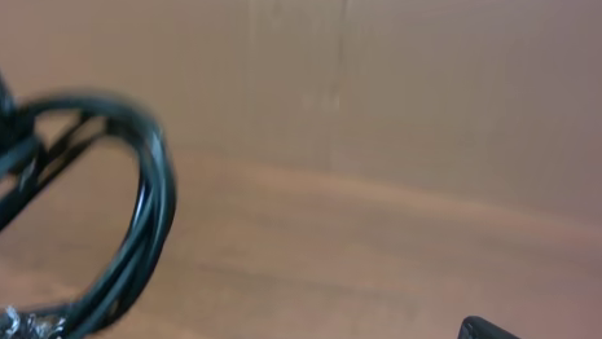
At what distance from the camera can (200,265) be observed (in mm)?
424

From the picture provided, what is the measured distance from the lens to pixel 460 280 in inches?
17.23

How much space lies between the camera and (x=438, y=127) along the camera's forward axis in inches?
23.79

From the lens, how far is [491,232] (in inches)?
20.97

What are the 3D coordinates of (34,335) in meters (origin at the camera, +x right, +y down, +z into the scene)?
(-0.060, 0.038, 0.087)

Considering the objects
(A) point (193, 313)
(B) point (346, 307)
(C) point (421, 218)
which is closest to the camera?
(A) point (193, 313)

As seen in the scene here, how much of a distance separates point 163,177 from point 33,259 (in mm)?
362

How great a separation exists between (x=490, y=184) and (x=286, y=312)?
376 mm

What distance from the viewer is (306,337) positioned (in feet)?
1.137

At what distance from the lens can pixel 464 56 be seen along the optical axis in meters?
0.565

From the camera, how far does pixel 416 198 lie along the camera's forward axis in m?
0.604

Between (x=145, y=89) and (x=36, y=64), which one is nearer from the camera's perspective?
(x=145, y=89)

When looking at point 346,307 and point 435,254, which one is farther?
point 435,254

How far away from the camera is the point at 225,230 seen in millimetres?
490

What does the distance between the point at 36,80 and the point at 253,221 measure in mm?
612

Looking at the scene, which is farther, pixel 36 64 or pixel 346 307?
pixel 36 64

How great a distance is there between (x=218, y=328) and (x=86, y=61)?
62.2 centimetres

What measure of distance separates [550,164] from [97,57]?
739 mm

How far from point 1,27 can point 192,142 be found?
47.6cm

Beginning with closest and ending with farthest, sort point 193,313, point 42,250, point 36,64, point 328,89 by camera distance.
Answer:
point 193,313
point 42,250
point 328,89
point 36,64

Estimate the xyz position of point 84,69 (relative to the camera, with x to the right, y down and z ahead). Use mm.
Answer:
(-408, -190, 756)

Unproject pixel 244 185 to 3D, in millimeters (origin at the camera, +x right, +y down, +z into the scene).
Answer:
(-84, 24, 608)

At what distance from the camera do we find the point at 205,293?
15.13 inches
